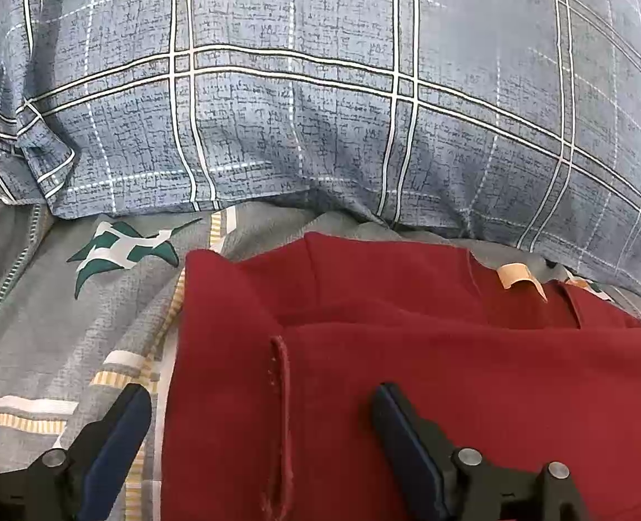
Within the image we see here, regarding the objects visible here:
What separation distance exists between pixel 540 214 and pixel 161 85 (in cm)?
31.4

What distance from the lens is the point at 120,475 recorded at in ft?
0.222

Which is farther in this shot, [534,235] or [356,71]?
[534,235]

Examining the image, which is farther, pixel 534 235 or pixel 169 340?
pixel 534 235

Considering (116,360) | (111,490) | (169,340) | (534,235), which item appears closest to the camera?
(111,490)

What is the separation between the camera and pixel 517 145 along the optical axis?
22.6 cm

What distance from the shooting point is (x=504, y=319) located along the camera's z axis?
18.3 centimetres

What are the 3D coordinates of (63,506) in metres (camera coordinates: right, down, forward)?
(-0.052, 0.051, 0.042)

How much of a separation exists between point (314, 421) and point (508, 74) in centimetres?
26.6

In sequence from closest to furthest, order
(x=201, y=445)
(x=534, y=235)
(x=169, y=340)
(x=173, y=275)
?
(x=201, y=445) → (x=169, y=340) → (x=173, y=275) → (x=534, y=235)

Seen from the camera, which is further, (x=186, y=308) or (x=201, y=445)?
(x=186, y=308)

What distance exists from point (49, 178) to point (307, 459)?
0.854ft

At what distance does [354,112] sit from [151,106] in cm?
13.5

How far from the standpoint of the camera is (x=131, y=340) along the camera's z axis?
13.0 cm

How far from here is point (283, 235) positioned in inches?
8.44

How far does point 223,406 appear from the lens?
0.348 feet

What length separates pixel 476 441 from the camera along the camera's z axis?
10.3cm

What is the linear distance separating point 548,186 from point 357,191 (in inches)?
6.71

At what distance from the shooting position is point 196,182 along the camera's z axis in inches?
9.09

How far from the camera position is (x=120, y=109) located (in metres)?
0.195

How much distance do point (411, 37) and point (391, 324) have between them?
7.58 inches

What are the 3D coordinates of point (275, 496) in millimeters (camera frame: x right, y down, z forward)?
(-11, 70, 84)

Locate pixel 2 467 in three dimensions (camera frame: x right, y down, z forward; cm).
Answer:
(-13.7, 8.9, 8.0)
